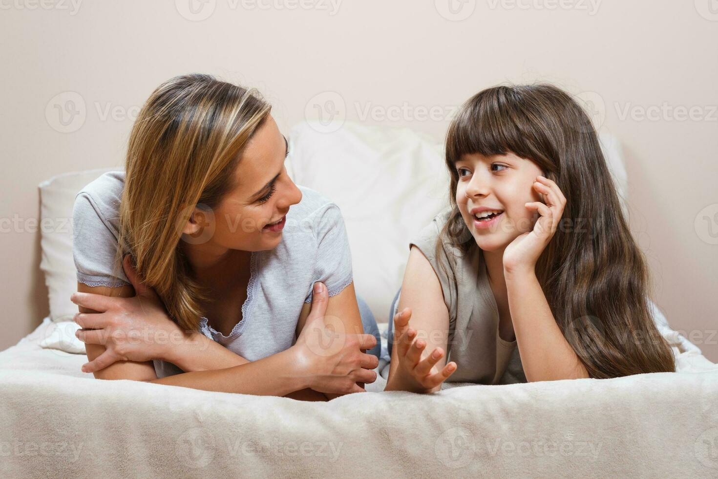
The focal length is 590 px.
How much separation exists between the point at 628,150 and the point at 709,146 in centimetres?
27

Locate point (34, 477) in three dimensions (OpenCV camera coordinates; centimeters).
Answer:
(-42, 31, 76)

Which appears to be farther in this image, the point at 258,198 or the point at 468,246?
the point at 468,246

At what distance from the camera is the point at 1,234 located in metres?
1.96

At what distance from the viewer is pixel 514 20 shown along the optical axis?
1970 mm

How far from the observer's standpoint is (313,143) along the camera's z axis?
190 cm

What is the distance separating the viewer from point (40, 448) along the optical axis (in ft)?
2.49

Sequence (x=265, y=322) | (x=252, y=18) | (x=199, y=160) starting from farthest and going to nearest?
(x=252, y=18) → (x=265, y=322) → (x=199, y=160)

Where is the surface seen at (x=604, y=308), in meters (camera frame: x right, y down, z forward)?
(0.47, 0.13, 1.13)

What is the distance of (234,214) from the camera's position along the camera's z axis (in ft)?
3.30

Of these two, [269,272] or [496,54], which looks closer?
[269,272]

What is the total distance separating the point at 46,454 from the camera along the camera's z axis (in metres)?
0.76

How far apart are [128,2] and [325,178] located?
2.83 feet

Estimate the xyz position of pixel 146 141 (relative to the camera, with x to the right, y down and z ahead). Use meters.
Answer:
(-0.35, -0.16, 0.98)

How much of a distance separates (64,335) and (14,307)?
58cm

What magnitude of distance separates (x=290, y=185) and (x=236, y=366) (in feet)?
1.10

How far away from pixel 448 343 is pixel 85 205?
773 millimetres

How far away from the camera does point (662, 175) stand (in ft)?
6.66

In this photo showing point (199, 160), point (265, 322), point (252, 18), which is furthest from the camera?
point (252, 18)

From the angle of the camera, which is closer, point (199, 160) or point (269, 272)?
point (199, 160)

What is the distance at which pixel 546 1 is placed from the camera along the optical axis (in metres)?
1.97

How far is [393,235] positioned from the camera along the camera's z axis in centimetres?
179

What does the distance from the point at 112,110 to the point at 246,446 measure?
1.55m
